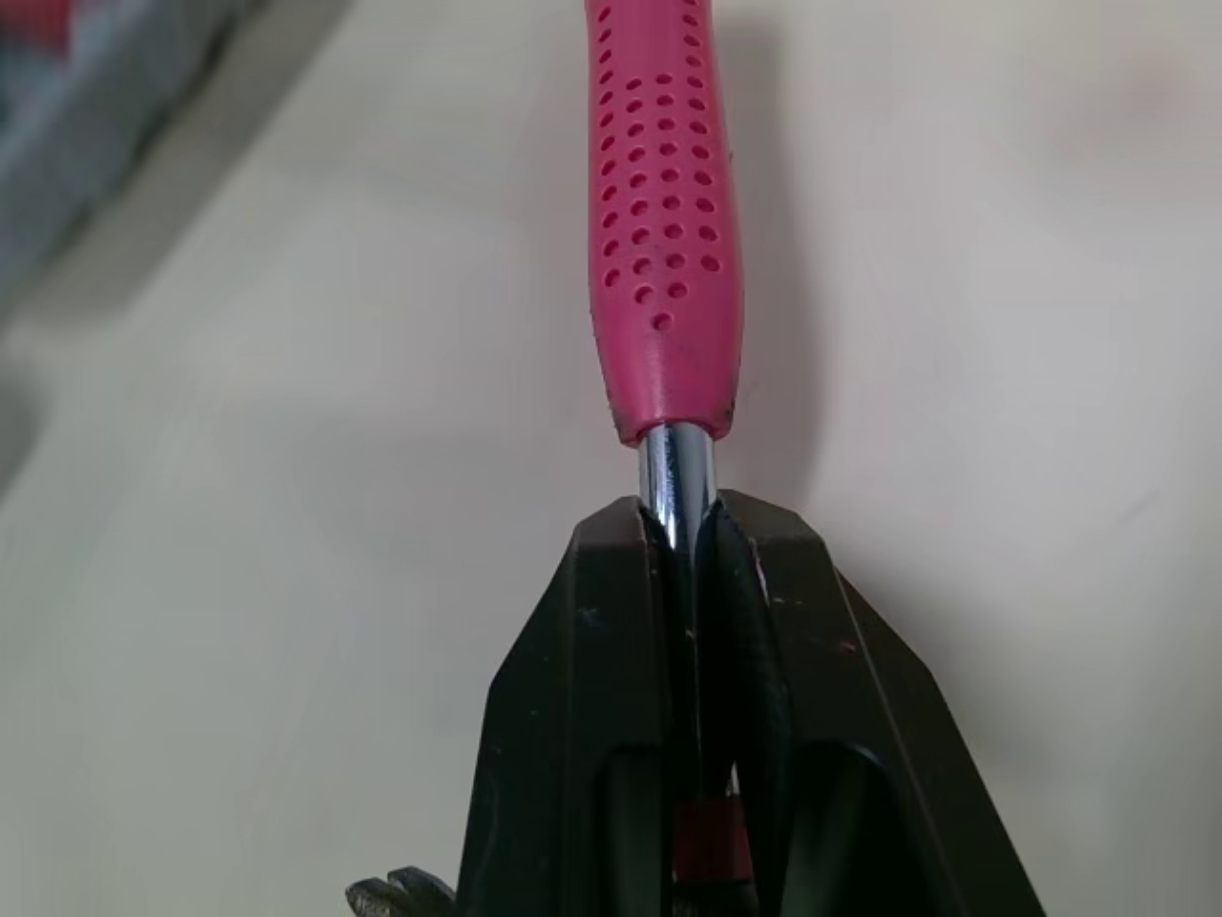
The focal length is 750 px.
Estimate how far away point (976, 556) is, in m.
0.103
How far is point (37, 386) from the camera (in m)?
0.124
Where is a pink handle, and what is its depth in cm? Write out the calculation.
Pixel: (663, 239)
Edge pixels: (590, 222), (733, 220)
Span in pixels = √((733 - 590)² + (222 - 220)²) = 143 px
Physical span ≈ 2.1 cm
Distance from the camera = focal length × physical span / span in pixels = 750 × 2.1 / 143 = 11.0 cm
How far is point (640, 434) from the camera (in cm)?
9.8
